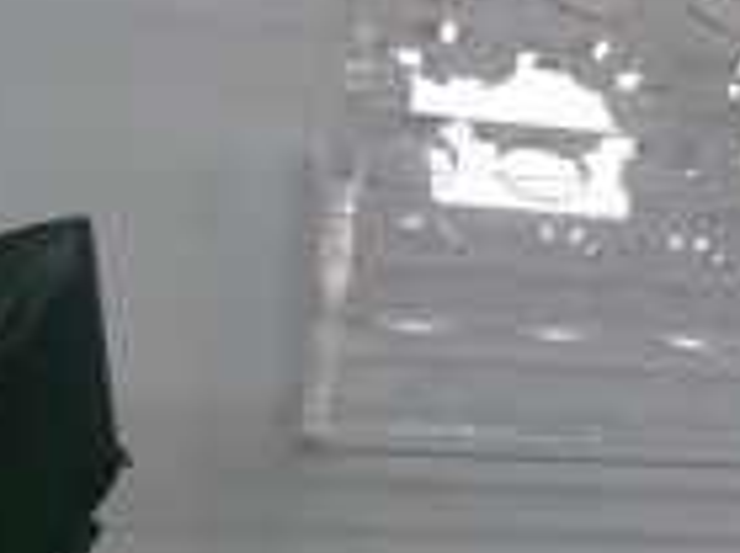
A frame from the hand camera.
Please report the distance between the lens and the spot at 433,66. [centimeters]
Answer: roughly 15.5 cm
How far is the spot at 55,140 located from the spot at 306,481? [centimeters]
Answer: roughly 9.8 cm
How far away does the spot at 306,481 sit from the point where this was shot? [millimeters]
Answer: roughly 192 mm
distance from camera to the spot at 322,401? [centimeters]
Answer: roughly 19.5 cm
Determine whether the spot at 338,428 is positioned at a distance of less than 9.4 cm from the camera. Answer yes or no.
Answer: no
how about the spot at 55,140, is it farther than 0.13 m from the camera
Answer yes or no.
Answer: yes
